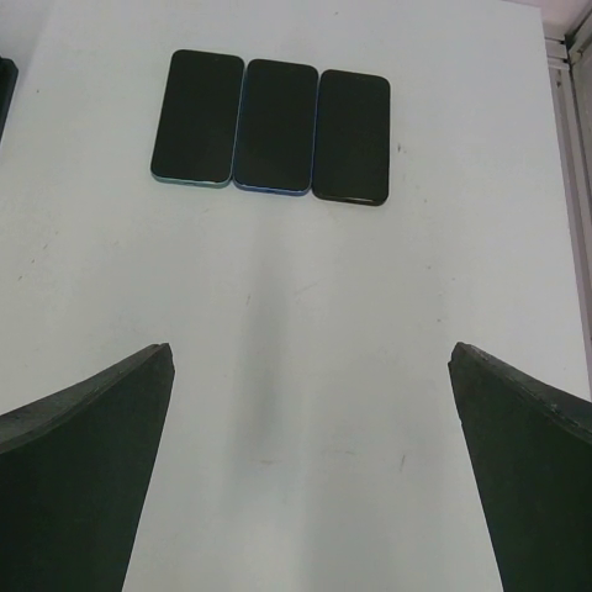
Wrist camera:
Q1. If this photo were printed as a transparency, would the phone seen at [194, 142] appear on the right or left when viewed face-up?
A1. Left

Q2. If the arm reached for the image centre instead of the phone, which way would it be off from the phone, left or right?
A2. Right

